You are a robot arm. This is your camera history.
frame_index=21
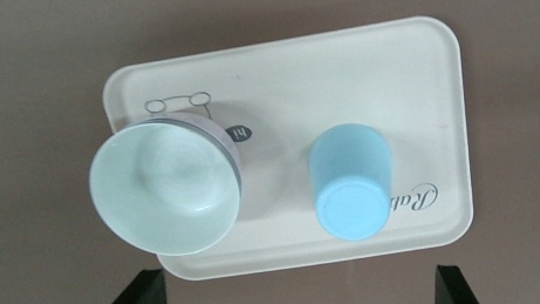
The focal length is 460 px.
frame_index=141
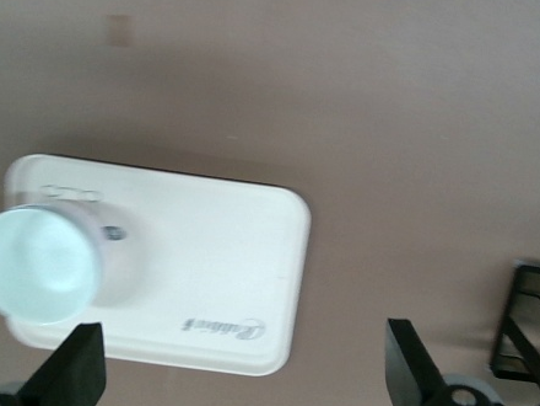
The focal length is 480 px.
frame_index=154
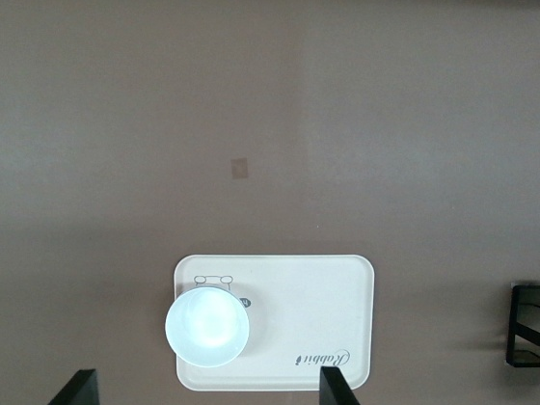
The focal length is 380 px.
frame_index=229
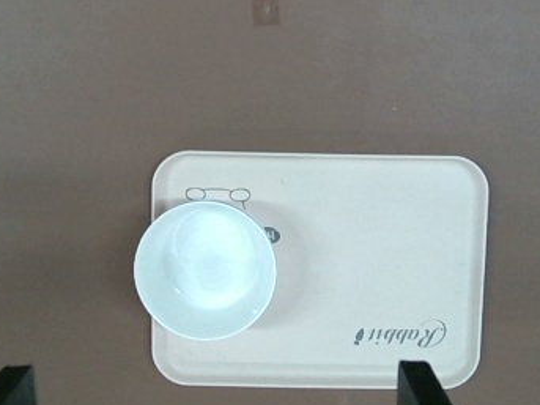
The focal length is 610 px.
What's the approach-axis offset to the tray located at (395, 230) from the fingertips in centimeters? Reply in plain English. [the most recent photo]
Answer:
The remaining forward travel before the fingers are even with the tray located at (395, 230) is 39.6cm.
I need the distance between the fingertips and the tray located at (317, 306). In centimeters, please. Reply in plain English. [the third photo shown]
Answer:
The straight-line distance between the gripper tips and the tray located at (317, 306) is 44.5cm.
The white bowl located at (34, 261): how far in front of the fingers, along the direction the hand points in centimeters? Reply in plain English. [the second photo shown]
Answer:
The forward distance from the fingertips along the gripper's axis to the white bowl located at (34, 261) is 32.0cm.
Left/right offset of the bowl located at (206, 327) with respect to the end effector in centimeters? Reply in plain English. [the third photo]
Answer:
Seen from the wrist camera, the bowl located at (206, 327) is offset from the fingertips by 3.4cm to the left.
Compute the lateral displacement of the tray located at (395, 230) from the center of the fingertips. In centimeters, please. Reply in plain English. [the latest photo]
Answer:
The horizontal offset in the image from the tool tip to the tray located at (395, 230) is 13.6cm to the right.
